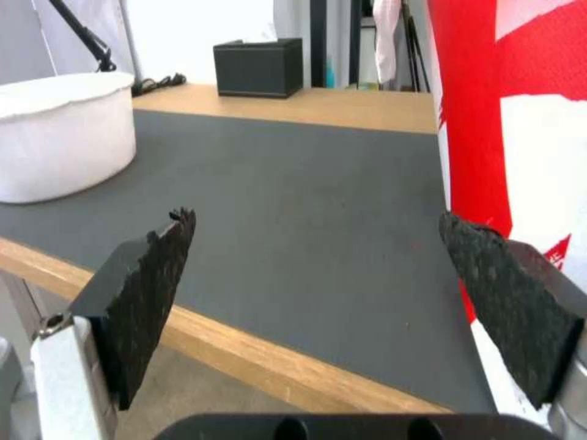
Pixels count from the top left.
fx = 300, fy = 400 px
Input: what depth is the point at (439, 192) at
In meters, please.
Output: 0.371m
Input: From the camera's point of view, which is nearer: the bowl seen at (63, 143) or the point at (464, 19)?
Output: The point at (464, 19)
Input: If I'm looking through this camera, how far away is the point at (515, 115) in meters?
Output: 0.142m
Input: How far does the camera sit from the point at (206, 244) in meters?
Output: 0.320m
Input: Where along the depth axis is the point at (420, 179), counting from the camera in meters?
Output: 0.396m
